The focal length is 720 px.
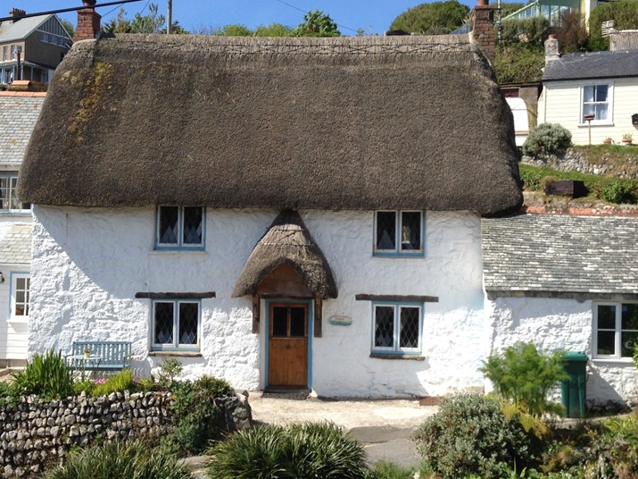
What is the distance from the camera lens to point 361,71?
1774cm

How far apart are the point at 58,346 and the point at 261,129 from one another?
6.79 meters

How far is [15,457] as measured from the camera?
42.2 ft

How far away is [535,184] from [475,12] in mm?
6800

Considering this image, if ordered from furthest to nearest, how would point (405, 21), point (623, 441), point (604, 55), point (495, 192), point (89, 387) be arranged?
point (405, 21), point (604, 55), point (495, 192), point (89, 387), point (623, 441)

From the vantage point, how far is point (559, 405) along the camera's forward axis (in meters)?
12.6

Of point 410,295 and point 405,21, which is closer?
point 410,295

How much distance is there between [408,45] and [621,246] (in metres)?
7.10

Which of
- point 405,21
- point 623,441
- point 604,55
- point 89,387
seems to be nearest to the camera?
point 623,441

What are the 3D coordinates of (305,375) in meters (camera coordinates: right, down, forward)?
(-0.30, 3.07, 16.23)

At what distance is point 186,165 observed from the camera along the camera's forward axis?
53.1ft

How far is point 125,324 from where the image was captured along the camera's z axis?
53.5ft

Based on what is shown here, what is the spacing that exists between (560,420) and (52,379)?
9.32 m

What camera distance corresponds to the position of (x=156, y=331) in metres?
16.5

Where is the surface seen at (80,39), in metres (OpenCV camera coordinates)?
(-6.27, -5.25, 18.90)

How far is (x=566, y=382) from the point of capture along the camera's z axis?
13.9 metres

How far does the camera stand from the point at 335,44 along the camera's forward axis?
18254mm

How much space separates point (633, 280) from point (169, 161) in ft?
33.3

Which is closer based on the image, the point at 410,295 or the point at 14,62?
the point at 410,295

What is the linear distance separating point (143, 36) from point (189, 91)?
7.94 ft

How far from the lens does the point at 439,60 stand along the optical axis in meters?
17.7

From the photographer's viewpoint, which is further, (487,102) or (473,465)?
(487,102)

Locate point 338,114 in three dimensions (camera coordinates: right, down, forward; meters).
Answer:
(0.46, -2.93, 16.94)
